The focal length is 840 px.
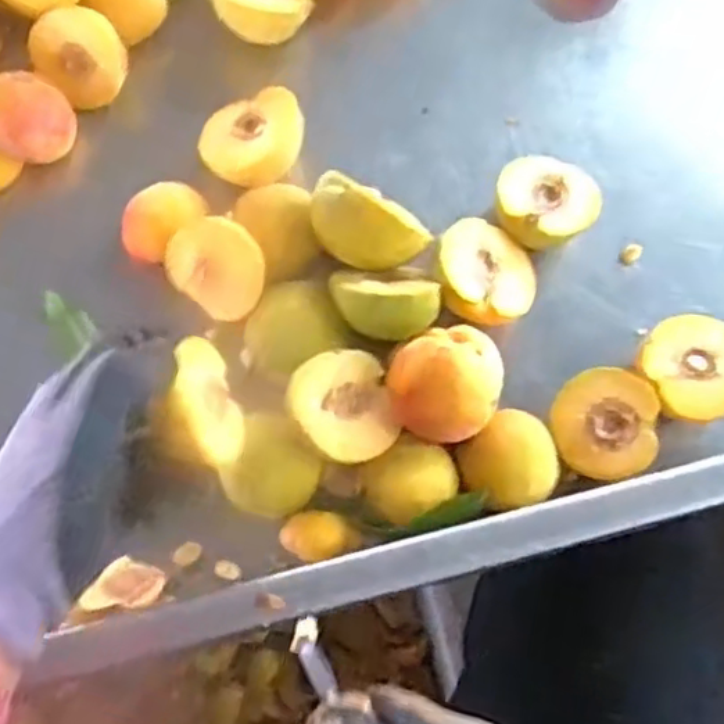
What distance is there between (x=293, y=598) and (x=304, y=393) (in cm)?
10.2

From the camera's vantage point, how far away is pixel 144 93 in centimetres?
54.1

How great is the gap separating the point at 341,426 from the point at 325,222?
112mm

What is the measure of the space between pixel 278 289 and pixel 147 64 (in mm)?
197

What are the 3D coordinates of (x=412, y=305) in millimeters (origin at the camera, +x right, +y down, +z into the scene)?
(26, -30, 445)

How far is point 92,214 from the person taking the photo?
50.6 cm

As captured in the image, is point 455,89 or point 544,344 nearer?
point 544,344

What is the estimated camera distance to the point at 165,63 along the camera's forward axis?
545mm

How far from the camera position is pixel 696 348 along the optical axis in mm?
460

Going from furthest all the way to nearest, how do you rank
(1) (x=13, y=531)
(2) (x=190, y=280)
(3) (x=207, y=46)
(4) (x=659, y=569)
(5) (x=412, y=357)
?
(4) (x=659, y=569) → (3) (x=207, y=46) → (2) (x=190, y=280) → (5) (x=412, y=357) → (1) (x=13, y=531)

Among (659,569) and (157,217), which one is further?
(659,569)

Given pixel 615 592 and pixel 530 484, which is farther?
pixel 615 592

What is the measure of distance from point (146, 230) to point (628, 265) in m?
0.29

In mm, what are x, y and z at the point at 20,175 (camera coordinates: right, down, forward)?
(-211, -115, 506)

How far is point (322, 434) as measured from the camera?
1.378 feet

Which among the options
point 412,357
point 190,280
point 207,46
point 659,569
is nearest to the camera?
point 412,357

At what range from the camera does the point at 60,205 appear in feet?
1.66

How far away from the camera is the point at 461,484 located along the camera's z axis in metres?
0.43

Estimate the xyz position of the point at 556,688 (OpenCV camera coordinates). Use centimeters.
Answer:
(19.2, 32.3, 83.7)

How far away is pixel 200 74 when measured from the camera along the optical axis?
54.6 centimetres

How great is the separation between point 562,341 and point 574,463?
88mm

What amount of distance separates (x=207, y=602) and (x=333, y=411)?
4.34 inches

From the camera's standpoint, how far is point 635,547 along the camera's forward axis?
2.711 ft
